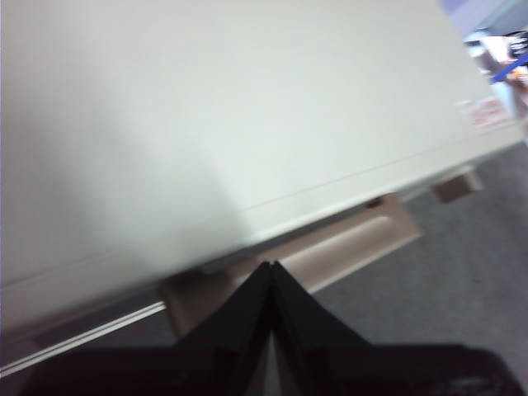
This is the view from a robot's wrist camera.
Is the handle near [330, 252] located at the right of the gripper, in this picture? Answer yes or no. Yes
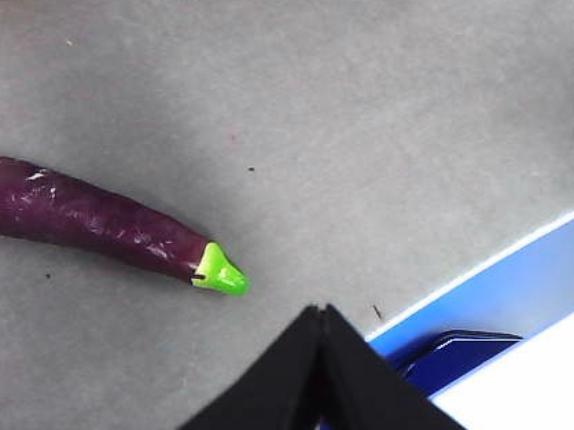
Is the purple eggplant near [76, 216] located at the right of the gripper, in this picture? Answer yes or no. No
